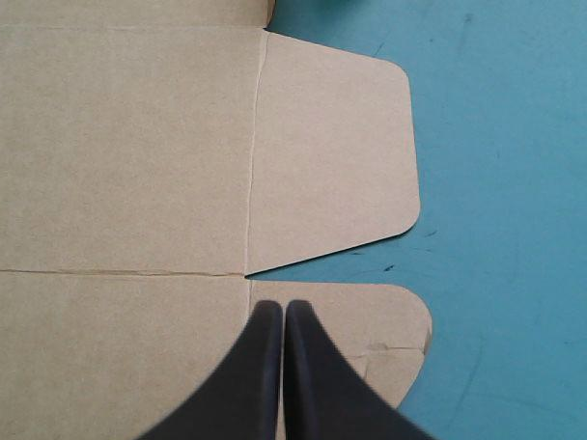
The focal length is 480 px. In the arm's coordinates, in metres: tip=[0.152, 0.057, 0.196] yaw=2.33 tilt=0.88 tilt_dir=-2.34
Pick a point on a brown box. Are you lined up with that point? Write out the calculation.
Brown box: at (115, 145)
Going straight down, the gripper lands at: (288, 400)
Error right in the picture ~ -0.109 m
Error up in the picture ~ 0.146 m
Picture right, in the arm's axes = (cos(yaw), sin(yaw)) = (cos(2.33), sin(2.33)) = (-0.688, 0.725)
Picture up, in the arm's axes = (-sin(yaw), cos(yaw)) = (-0.725, -0.688)
Move = error right * picture right + error up * picture up = -0.109 * (-0.688, 0.725) + 0.146 * (-0.725, -0.688) = (-0.031, -0.179) m
New position = tip + move = (0.152, 0.057) + (-0.031, -0.179) = (0.121, -0.122) m
Length of the move = sqrt((-0.031)**2 + (-0.179)**2) = 0.182 m
Lined up (within 0.02 m)? 0.182 >= 0.02, so no
